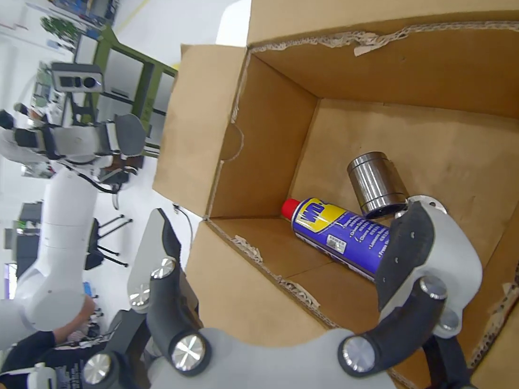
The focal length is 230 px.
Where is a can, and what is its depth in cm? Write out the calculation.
Location: (335, 234)
Opposite edges: (324, 252), (341, 208)
Apparent size = √((341 − 324)² + (252 − 208)²) = 47 px
Real size ≈ 6.0 cm
Depth = focal length × real size / apparent size = 230 × 6.0 / 47 = 29.4 cm
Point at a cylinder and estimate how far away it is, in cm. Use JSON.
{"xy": [375, 185], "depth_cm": 25.8}
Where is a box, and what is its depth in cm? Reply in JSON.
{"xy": [416, 81], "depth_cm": 21.3}
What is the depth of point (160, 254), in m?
0.091
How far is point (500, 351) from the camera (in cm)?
10.8
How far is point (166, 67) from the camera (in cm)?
139.7
